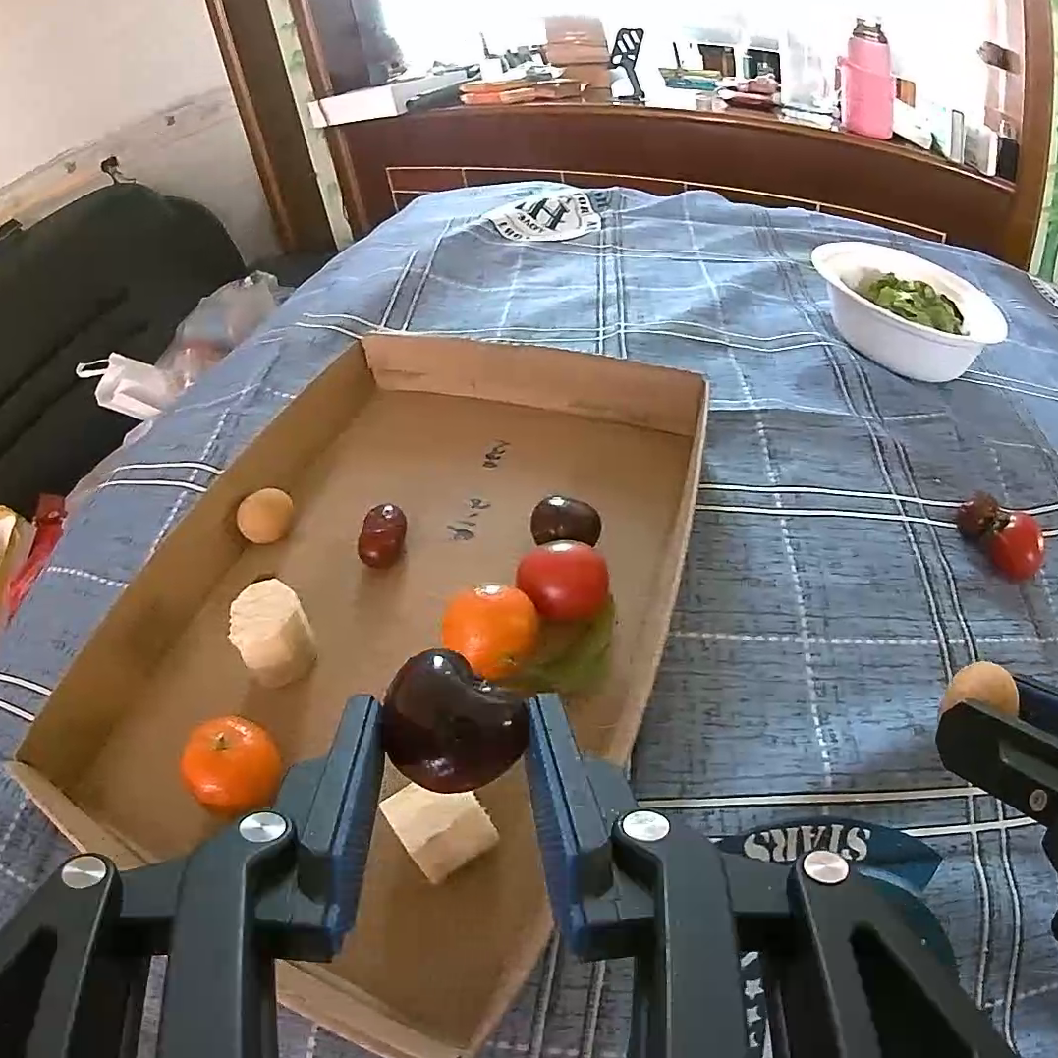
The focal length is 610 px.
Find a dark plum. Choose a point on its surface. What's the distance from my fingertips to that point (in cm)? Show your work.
Where the fingertips would meet: at (450, 714), depth: about 13.1 cm
Dark plum: at (452, 721), depth: about 11.0 cm
Forward = object depth - fingertip depth = 11.0 - 13.1 = -2.1 cm
Right of the fingertips: about 0.0 cm
Down from the fingertips: about -0.4 cm
Straight-line distance = sqrt(forward^2 + right^2 + down^2) = sqrt((-2.1)^2 + 0.0^2 + (-0.4)^2) = 2.1 cm
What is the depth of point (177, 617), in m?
0.26
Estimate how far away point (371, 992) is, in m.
0.15
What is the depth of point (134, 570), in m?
0.28
